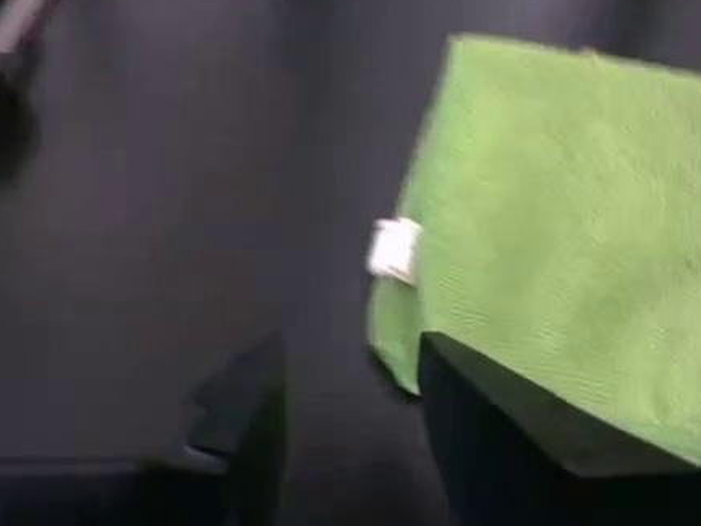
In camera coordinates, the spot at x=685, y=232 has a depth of 19.9 cm.
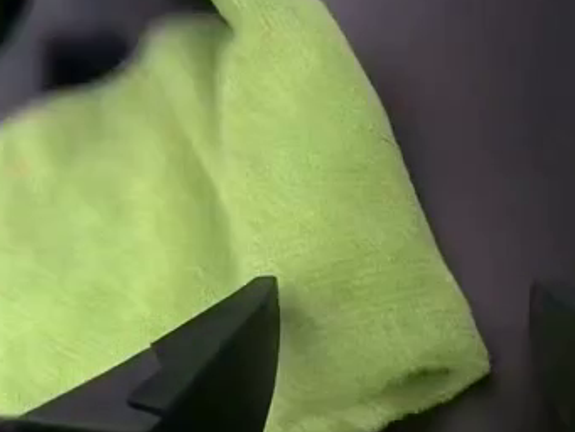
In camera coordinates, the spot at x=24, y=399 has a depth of 17.6 cm.
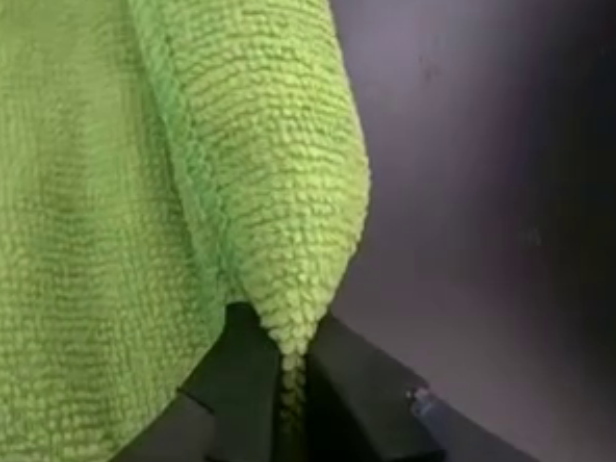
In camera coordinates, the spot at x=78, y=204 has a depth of 11.8 cm.
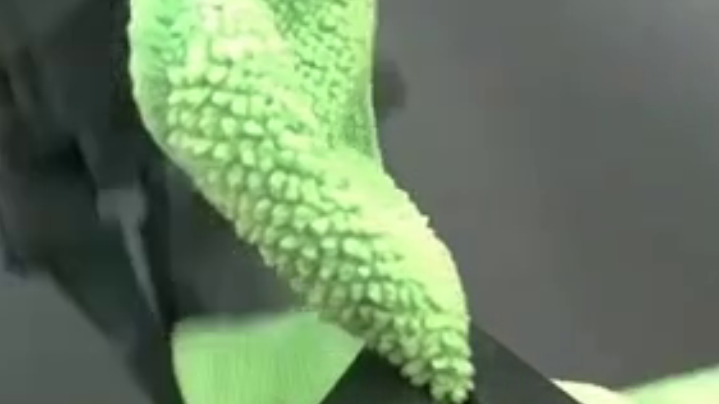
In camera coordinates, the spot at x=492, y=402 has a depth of 7.9 cm.
